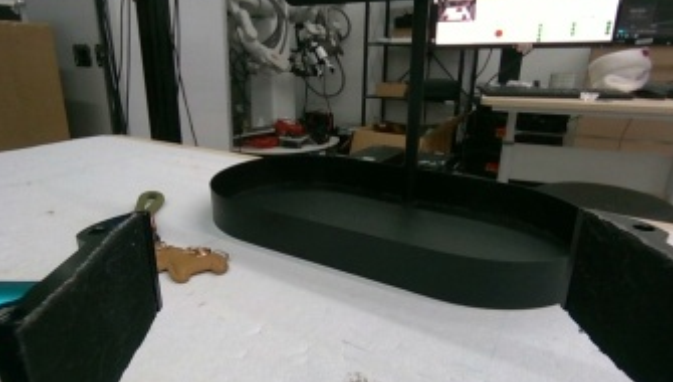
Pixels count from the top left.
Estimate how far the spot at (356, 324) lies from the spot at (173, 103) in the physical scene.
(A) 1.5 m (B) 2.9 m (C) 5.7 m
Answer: (A) 1.5 m
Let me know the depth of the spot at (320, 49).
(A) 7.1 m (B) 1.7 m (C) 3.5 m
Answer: (C) 3.5 m
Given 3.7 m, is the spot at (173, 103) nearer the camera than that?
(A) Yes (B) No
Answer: (A) Yes
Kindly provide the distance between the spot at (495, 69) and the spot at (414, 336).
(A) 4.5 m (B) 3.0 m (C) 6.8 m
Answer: (B) 3.0 m
